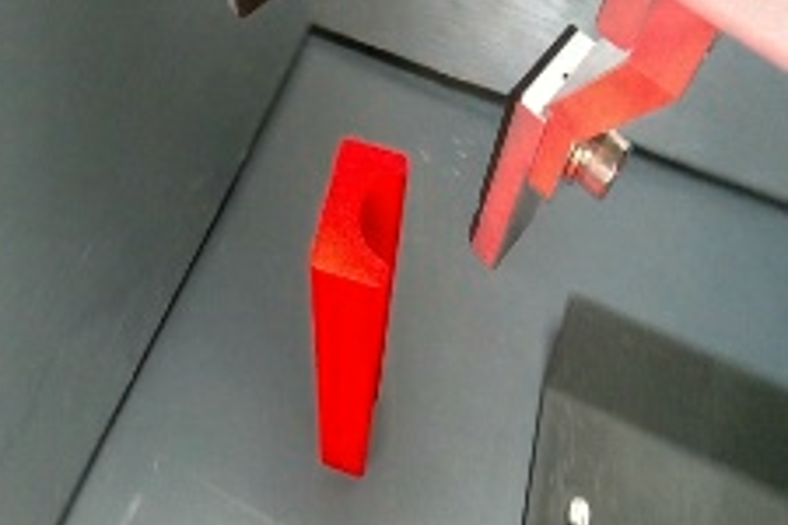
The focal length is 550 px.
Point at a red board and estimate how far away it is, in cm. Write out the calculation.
Pixel: (355, 243)
Opposite edges: (313, 302), (386, 311)
Apparent size = √((386 − 313)² + (311 − 302)²) = 74 px
Real size ≈ 2.4 cm
Distance from the camera = focal length × real size / apparent size = 550 × 2.4 / 74 = 17.8 cm
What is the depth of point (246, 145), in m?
0.363
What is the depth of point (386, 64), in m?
0.410
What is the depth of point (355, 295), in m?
0.164
